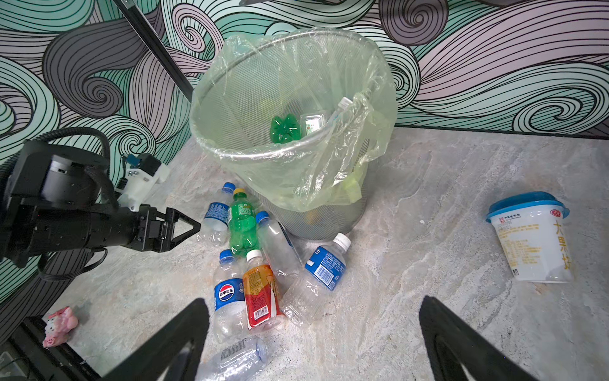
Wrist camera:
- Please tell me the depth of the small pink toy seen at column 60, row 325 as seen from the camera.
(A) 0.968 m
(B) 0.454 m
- (B)
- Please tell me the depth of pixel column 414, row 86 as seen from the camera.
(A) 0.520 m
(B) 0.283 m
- (A)
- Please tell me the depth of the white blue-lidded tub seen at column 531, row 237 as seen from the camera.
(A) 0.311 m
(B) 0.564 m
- (A)
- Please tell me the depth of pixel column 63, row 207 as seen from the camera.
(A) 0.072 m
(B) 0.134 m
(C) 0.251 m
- (C)
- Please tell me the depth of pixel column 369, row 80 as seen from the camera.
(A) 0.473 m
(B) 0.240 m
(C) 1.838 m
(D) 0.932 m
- (B)
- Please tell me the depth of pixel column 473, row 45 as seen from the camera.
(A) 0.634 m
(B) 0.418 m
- (B)
